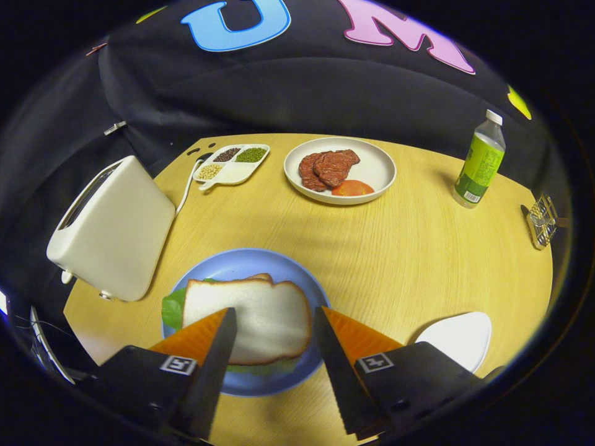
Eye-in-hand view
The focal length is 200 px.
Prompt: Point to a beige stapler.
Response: not in frame

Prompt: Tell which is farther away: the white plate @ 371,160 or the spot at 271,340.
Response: the white plate @ 371,160

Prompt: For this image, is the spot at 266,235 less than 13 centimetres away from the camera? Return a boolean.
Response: false

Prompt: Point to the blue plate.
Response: 242,263

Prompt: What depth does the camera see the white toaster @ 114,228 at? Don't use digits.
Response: eighteen centimetres

